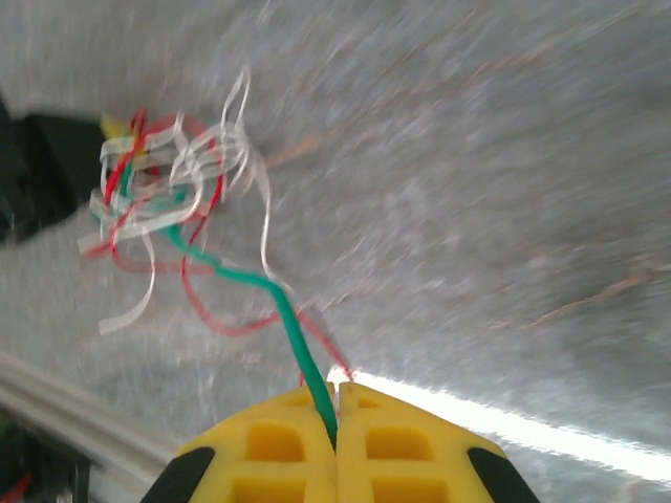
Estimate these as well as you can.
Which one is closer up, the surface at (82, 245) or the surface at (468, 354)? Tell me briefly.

the surface at (468, 354)

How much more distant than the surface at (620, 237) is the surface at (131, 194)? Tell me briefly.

11.3 cm behind.

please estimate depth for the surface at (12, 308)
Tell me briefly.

Looks like 39.8 cm.

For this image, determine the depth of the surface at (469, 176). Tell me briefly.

Approximately 17.7 cm.

